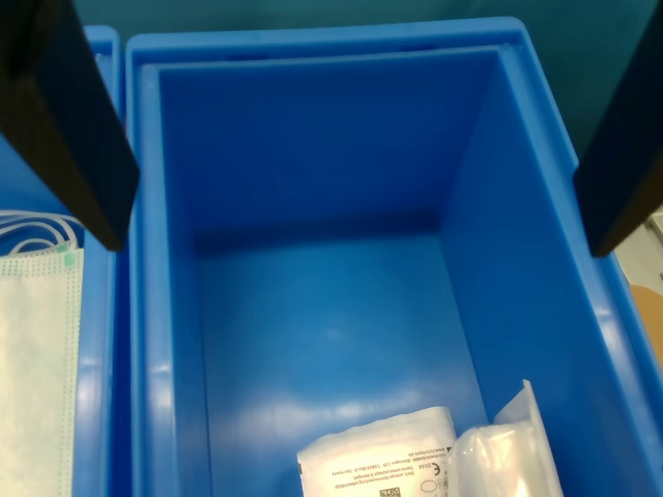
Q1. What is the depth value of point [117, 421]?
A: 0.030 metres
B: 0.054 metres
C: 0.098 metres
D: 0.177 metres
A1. D

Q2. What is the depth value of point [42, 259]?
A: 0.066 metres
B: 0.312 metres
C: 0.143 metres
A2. B

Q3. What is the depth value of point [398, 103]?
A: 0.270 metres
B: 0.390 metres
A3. A

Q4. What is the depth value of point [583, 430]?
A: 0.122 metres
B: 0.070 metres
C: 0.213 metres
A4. C

